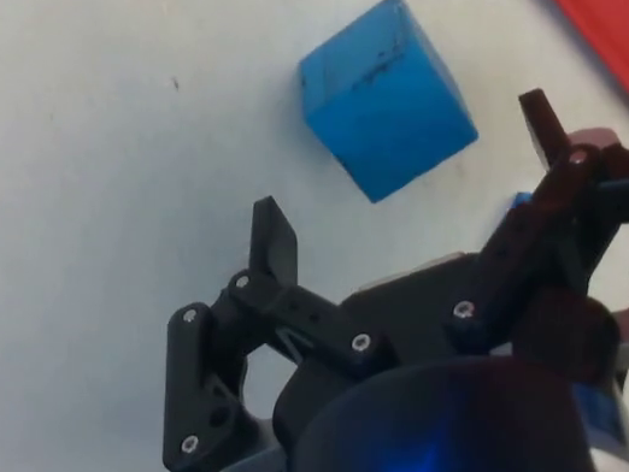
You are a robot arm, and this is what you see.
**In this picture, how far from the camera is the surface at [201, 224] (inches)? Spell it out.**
Fourteen inches

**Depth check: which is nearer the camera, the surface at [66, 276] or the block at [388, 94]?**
The block at [388, 94]

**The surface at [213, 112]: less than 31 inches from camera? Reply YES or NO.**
YES

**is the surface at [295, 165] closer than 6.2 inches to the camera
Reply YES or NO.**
NO

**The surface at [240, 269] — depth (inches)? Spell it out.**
Fifteen inches

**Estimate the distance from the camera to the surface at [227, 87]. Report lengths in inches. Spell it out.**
Twelve inches

